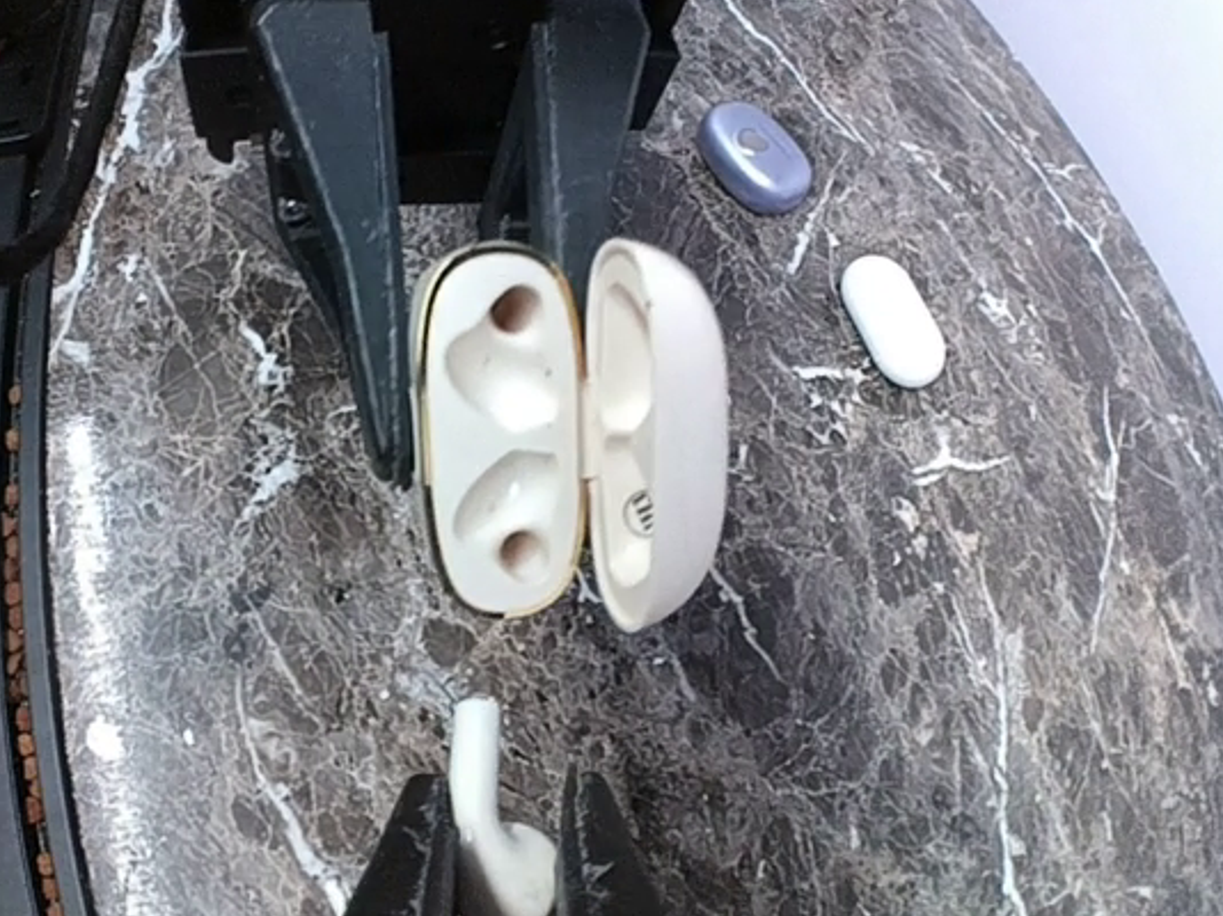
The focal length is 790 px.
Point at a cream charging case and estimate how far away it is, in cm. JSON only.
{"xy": [555, 431], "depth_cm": 10.8}
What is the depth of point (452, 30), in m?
0.129
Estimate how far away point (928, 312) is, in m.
0.327
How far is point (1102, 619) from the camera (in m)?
0.300
